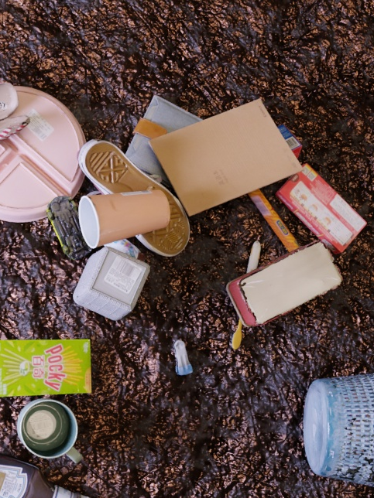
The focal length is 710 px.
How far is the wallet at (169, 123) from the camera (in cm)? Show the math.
Edge pixels: (177, 105), (145, 173)
Physical span ~ 12.5 cm
Span in pixels = sqrt((177 - 145)**2 + (173 - 105)**2) = 75 px
Distance = focal length * physical span / span in pixels = 710 * 12.5 / 75 = 118.3 cm
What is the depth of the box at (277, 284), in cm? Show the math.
Edge pixels: (234, 306), (333, 260)
Physical span ~ 17.8 cm
Span in pixels = sqrt((333 - 234)**2 + (306 - 260)**2) = 109 px
Distance = focal length * physical span / span in pixels = 710 * 17.8 / 109 = 115.9 cm
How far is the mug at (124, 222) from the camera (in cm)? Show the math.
Edge pixels: (78, 221), (170, 213)
Physical span ~ 13.8 cm
Span in pixels = sqrt((170 - 78)**2 + (221 - 213)**2) = 92 px
Distance = focal length * physical span / span in pixels = 710 * 13.8 / 92 = 106.5 cm
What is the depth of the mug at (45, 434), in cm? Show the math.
Edge pixels: (16, 430), (77, 430)
Physical span ~ 9.0 cm
Span in pixels = 77 - 16 = 61 px
Distance = focal length * physical span / span in pixels = 710 * 9.0 / 61 = 104.8 cm
